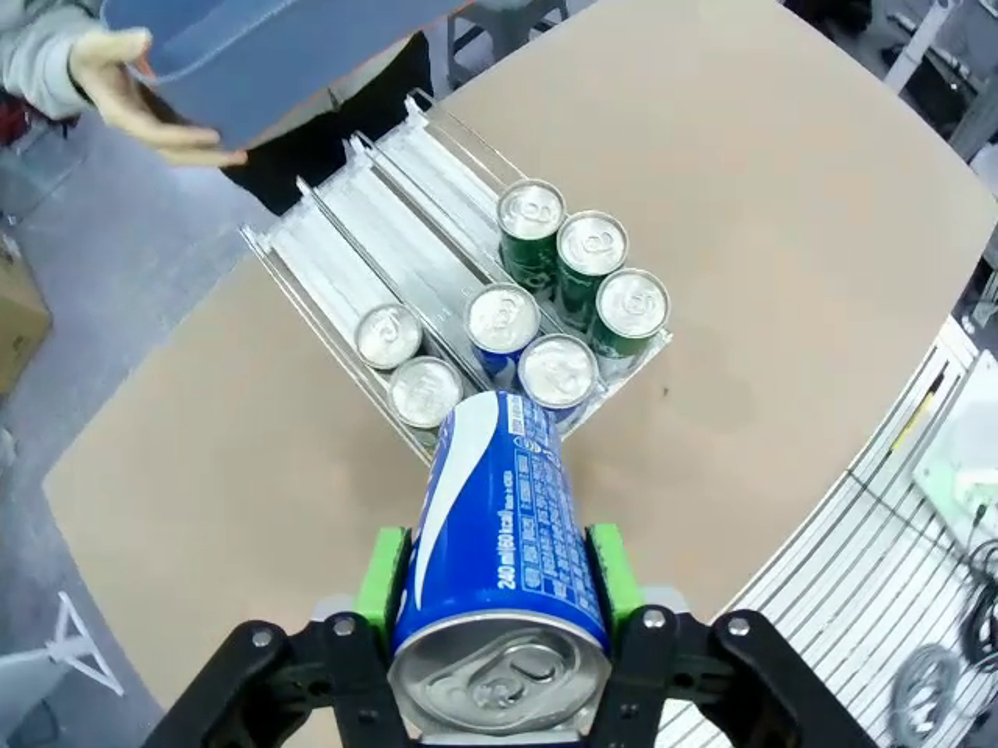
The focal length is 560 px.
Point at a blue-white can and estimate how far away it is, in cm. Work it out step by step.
Pixel: (501, 312)
Opposite edges: (465, 317), (526, 345)
Size in the image = √((526 - 465)² + (345 - 317)²) = 67 px
Real size ≈ 4.7 cm
Distance from the camera = focal length · real size / size in the image = 560 · 4.7 / 67 = 39.3 cm
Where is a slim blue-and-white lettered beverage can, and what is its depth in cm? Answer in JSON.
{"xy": [501, 642], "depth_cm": 9.9}
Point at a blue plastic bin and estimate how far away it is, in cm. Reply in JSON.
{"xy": [234, 63], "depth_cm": 27.7}
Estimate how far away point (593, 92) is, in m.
0.589
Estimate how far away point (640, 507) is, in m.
0.487
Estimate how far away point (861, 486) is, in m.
0.592
